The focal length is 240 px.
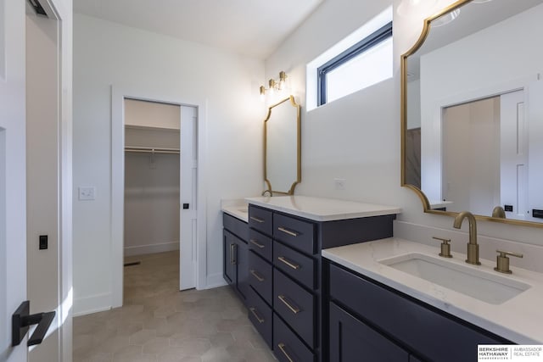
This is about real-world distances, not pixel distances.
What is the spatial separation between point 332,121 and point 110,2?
2114mm

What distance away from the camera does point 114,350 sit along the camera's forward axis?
1.72 metres

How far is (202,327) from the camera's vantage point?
1.99 meters

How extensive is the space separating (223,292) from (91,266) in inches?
50.5

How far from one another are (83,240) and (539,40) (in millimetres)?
3219

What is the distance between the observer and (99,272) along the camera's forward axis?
2.28 m

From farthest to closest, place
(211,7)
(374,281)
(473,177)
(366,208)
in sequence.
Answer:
(211,7), (366,208), (473,177), (374,281)

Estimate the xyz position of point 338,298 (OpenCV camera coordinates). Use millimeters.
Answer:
(302, 529, 1089)

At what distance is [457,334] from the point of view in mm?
676

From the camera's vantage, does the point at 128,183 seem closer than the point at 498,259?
No

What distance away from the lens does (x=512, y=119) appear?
1.01 metres

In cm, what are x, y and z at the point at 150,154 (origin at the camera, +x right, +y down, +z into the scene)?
(-189, -41, 379)

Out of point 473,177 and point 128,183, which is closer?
point 473,177

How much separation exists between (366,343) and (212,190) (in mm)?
2152

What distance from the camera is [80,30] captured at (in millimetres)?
2203

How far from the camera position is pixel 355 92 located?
70.1 inches

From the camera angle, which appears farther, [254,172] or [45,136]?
[254,172]

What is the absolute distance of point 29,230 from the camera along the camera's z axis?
1.05m

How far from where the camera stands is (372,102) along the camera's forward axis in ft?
5.41

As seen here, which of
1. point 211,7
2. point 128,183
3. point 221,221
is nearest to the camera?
point 211,7

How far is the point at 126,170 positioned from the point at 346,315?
3.70 m

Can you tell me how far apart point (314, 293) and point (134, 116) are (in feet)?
11.9

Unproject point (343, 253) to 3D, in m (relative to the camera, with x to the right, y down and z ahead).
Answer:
(0.34, 0.34, 1.14)
